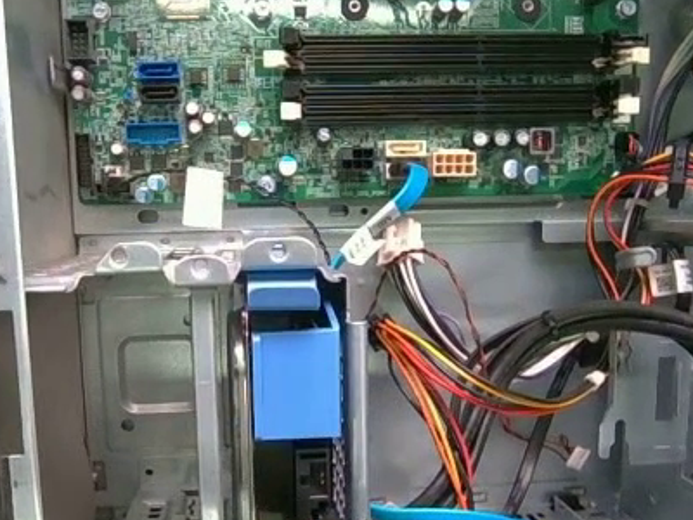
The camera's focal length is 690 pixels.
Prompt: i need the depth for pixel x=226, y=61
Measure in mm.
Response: I'd estimate 292mm.

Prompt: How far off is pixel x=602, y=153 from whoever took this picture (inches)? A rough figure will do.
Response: Looks like 13in.

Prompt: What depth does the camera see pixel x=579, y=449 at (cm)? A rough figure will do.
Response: Close to 34cm.

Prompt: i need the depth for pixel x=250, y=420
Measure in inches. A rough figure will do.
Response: Around 6in.

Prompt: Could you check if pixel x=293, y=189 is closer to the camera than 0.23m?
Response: No.

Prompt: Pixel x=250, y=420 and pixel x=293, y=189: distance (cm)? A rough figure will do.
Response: Around 15cm.

